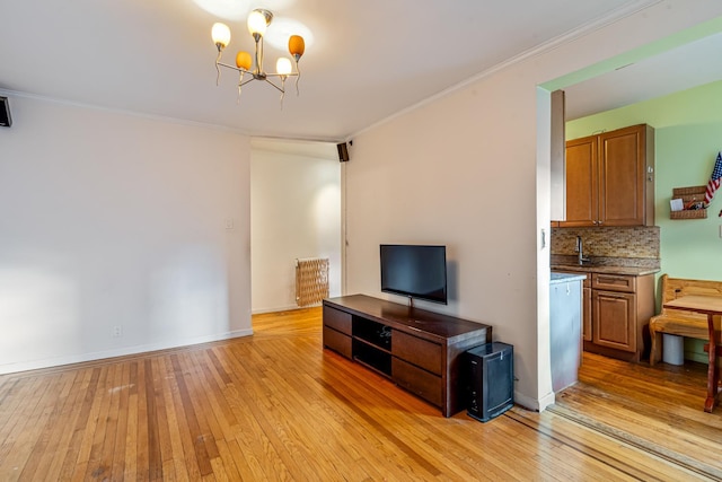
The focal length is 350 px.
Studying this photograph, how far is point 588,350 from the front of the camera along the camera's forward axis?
3.76m

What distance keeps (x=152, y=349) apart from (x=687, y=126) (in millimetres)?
6010

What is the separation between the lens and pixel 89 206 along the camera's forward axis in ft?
11.7

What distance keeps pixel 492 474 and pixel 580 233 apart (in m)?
3.46

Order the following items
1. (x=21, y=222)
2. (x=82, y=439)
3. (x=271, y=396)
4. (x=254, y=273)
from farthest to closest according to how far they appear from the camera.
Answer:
(x=254, y=273) → (x=21, y=222) → (x=271, y=396) → (x=82, y=439)

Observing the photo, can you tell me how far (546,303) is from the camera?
2.56 metres

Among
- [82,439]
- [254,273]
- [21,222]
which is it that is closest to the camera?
[82,439]

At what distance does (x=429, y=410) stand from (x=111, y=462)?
2.00m

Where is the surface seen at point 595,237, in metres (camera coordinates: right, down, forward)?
(2.82, -0.04, 4.20)

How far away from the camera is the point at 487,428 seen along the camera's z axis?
230cm

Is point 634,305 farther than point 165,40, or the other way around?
point 634,305

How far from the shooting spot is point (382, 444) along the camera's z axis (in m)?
2.13

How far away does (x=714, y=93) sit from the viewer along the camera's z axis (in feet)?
10.7

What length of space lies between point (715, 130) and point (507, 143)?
2.35m

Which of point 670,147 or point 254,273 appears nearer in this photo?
point 670,147

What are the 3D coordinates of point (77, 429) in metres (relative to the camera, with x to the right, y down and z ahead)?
(-1.89, 1.26, 2.32)

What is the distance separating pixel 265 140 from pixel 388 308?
2.85 m

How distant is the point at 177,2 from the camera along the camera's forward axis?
1952 mm

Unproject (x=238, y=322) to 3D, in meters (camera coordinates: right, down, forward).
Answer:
(-1.54, 1.02, 4.38)

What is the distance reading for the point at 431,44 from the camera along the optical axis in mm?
2398

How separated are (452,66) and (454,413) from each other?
2598mm

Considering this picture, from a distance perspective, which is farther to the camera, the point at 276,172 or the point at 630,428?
the point at 276,172

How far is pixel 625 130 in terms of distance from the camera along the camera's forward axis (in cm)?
364
